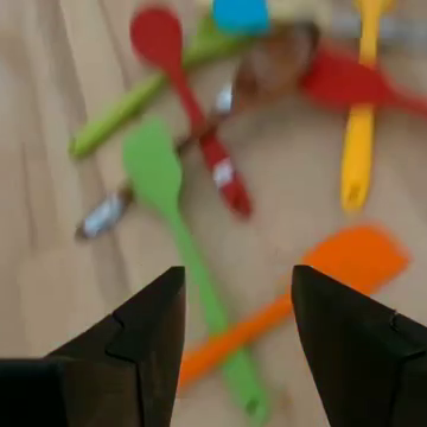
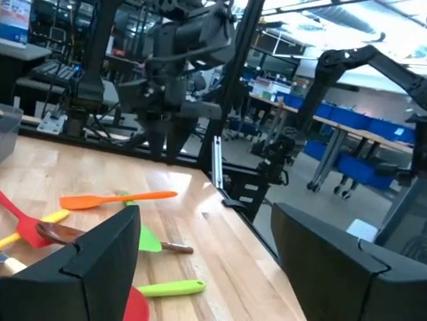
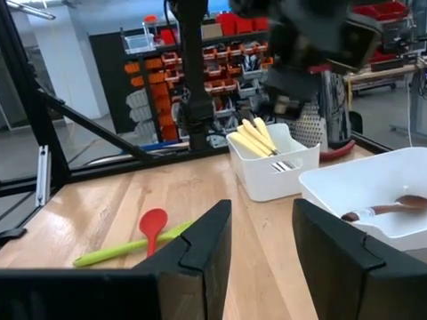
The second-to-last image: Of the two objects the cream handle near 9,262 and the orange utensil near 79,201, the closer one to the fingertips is the cream handle.
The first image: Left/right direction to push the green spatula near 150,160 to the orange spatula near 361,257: right.
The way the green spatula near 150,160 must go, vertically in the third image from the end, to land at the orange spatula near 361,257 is down.
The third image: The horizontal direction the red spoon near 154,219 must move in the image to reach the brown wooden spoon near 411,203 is right.
